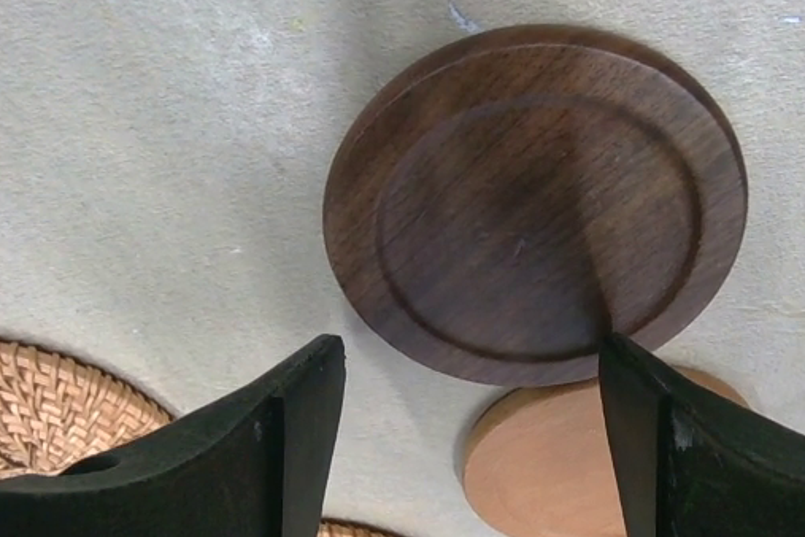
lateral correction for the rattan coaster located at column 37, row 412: left
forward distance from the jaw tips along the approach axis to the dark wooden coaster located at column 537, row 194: 0.4 inches
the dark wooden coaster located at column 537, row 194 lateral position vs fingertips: 0.5 inches right
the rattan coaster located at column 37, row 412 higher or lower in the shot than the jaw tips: lower
